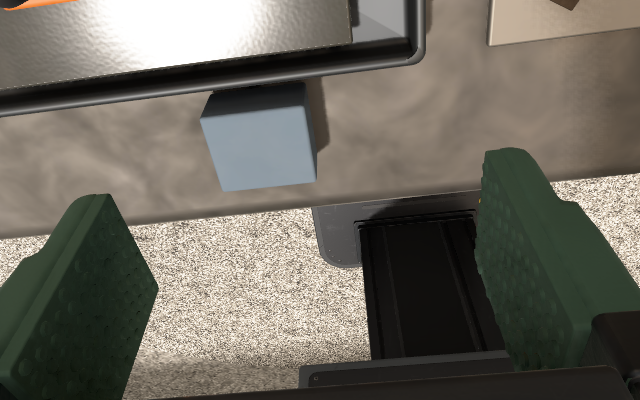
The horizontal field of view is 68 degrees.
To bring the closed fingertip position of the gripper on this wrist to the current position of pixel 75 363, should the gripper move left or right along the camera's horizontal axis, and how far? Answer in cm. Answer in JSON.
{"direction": "left", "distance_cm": 4.7}

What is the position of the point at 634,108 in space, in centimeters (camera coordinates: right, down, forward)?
(26.2, -7.6, 39.6)

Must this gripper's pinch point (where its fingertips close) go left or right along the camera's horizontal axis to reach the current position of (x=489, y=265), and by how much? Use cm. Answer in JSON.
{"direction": "right", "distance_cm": 4.8}

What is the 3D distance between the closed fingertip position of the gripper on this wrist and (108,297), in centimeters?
5.2

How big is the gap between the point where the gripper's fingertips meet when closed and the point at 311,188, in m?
0.32

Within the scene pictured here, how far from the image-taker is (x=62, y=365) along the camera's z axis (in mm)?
97

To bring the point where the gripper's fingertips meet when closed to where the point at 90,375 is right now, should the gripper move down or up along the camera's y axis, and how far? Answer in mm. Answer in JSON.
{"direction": "down", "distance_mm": 32}

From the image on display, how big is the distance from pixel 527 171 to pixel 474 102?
0.31 metres

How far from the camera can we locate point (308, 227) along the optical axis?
4.671 ft

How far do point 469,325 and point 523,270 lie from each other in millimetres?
793

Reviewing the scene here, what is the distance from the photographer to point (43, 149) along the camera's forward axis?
422mm

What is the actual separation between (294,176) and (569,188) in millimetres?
1192

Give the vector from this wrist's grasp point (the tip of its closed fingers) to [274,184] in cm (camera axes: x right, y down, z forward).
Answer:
(-3.3, -2.0, 25.8)

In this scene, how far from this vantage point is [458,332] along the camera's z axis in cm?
82.2

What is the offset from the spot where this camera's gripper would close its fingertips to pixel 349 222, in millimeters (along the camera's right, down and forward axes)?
(72, 44, 952)

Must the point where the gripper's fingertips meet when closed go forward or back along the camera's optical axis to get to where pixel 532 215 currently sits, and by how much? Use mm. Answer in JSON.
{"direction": "back", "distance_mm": 36}

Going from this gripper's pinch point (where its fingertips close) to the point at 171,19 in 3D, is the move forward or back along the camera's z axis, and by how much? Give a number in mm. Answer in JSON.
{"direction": "forward", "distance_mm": 191}

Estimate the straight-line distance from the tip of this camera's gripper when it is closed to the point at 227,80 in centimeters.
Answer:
24.3

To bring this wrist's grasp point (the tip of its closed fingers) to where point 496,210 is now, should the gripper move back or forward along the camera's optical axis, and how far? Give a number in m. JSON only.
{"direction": "back", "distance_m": 0.020}

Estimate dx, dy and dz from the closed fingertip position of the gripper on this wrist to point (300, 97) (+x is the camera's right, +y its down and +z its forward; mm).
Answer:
(-10, -85, 227)
